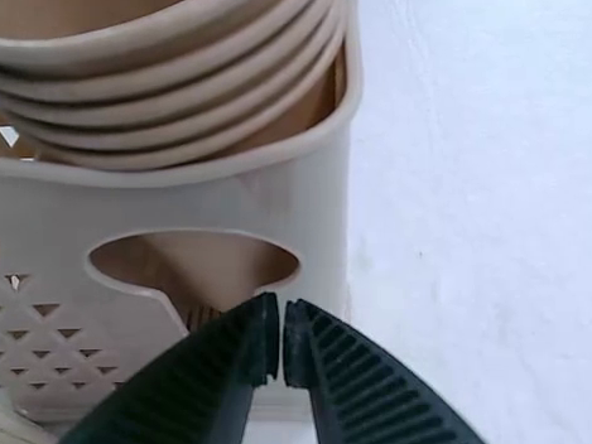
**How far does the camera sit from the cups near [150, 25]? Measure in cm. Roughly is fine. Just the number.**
8

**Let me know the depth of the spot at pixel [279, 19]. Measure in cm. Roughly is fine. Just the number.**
9

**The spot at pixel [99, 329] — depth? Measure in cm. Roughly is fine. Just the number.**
17

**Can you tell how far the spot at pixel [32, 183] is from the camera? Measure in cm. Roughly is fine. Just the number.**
11

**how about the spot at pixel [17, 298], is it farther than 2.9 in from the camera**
Yes

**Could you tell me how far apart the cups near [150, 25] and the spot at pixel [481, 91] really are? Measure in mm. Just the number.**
275

